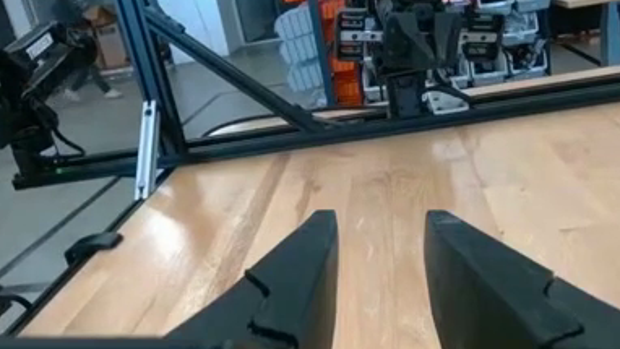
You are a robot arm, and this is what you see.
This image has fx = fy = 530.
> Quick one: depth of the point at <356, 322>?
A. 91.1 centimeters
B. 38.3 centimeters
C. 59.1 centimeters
B
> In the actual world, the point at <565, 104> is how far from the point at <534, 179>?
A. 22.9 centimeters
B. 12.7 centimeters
A
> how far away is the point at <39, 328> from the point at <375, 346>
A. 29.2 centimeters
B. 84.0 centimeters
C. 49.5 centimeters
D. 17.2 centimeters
A
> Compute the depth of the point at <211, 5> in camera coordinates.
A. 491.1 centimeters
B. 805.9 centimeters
A
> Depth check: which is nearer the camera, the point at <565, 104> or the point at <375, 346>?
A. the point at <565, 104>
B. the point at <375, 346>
B
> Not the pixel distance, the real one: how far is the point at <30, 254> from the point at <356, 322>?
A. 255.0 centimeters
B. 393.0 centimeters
A
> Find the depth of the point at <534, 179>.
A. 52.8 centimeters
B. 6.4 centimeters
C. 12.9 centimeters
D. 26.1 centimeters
A
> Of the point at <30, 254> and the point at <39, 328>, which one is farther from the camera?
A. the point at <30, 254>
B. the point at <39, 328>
A
